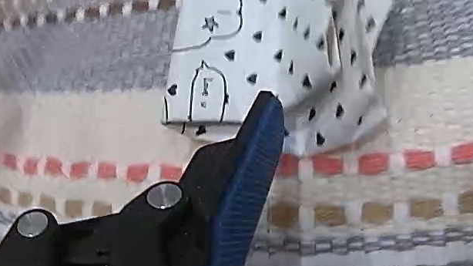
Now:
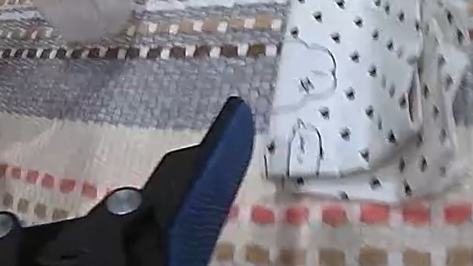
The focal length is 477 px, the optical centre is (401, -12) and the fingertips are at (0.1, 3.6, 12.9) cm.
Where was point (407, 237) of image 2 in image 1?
[319, 191]
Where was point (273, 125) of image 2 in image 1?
[173, 67]
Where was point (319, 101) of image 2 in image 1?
[224, 42]
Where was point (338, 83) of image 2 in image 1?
[245, 24]
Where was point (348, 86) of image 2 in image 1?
[255, 28]
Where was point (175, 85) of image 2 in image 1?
[89, 45]
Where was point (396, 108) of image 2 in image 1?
[312, 51]
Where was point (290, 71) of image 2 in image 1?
[193, 9]
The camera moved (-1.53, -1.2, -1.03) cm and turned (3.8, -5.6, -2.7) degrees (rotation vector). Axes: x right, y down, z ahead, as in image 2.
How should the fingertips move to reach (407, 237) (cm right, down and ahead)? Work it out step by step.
Same point in image 1: (319, 191)
Lens distortion: too large to triangulate
Estimated depth: about 12.8 cm
Right of the camera: about 0.2 cm
Down from the camera: about 7.4 cm
From the fingertips = (right, down, depth) - fingertips = (0.2, 7.4, 12.8) - (0.1, 3.6, 12.9) = (0.1, 3.8, -0.1) cm
Between the fingers? no
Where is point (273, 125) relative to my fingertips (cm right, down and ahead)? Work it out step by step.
Same point in image 1: (173, 67)
Lens distortion: too large to triangulate
Estimated depth: about 15.2 cm
Right of the camera: about -4.3 cm
Down from the camera: about 4.6 cm
From the fingertips = (right, down, depth) - fingertips = (-4.3, 4.6, 15.2) - (0.1, 3.6, 12.9) = (-4.4, 1.0, 2.3) cm
Between the fingers? no
